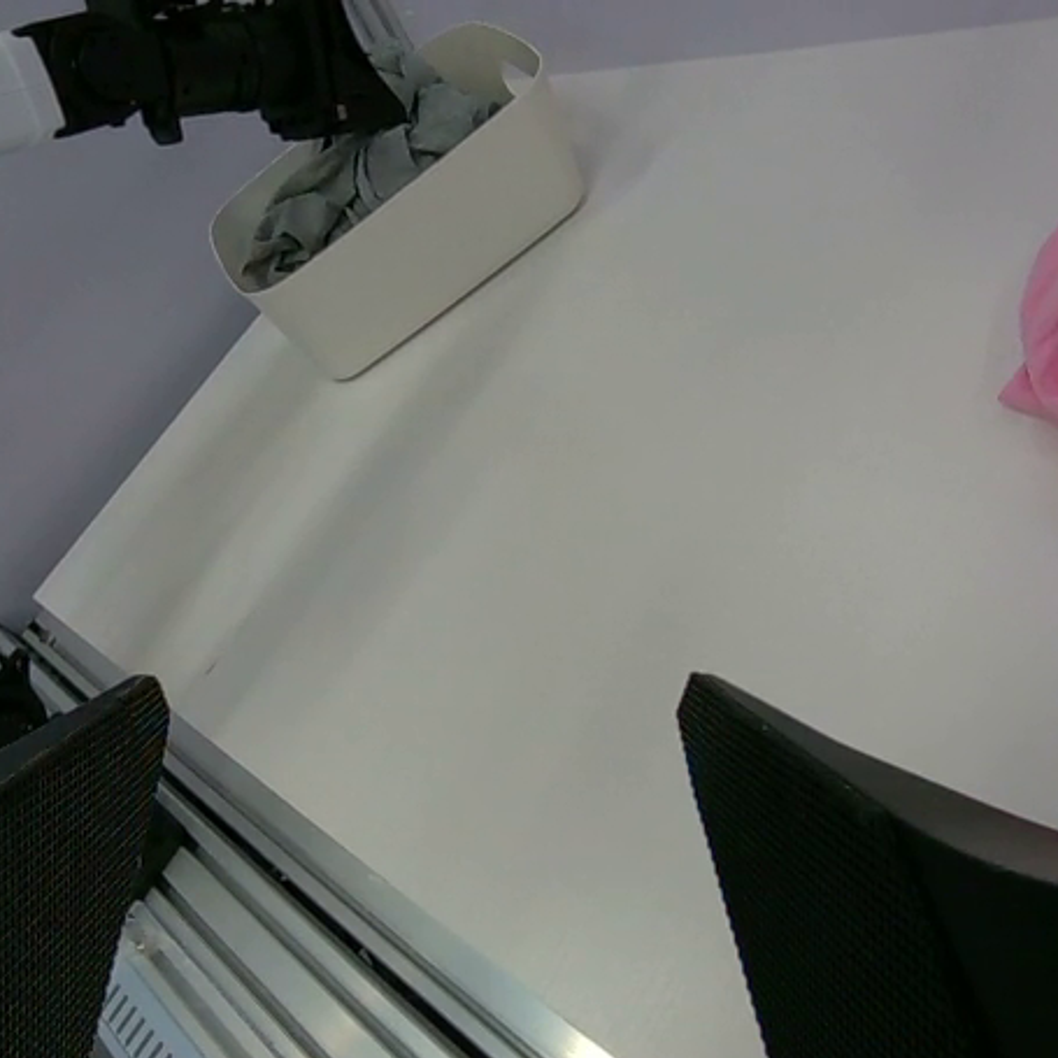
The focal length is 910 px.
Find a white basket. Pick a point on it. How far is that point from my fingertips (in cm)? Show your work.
Where the fingertips would meet: pixel (416, 686), depth ≈ 14.9 cm
White basket: pixel (508, 184), depth ≈ 69.7 cm
Ahead = object depth - fingertip depth = 69.7 - 14.9 = 54.8 cm
Right of the fingertips ≈ 6.3 cm
Down from the fingertips ≈ -31.4 cm
Distance = √(ahead² + right² + down²) = √(54.8² + 6.3² + (-31.4)²) = 63.5 cm
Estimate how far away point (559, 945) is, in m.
0.433
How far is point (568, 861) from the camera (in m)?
0.453
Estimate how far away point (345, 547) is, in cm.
66.6
